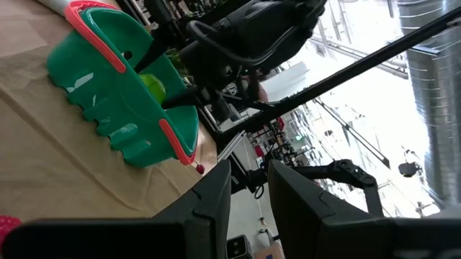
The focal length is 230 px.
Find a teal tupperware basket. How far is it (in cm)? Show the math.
Location: (151, 132)
Edge pixels: (75, 29), (193, 160)
Span in the image = √((193 − 75)² + (160 − 29)²) = 176 px
True span ≈ 20.1 cm
Depth = focal length × true span / span in the image = 230 × 20.1 / 176 = 26.3 cm
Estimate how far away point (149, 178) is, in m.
0.362
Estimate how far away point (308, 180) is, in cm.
8.3
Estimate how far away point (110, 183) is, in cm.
28.5
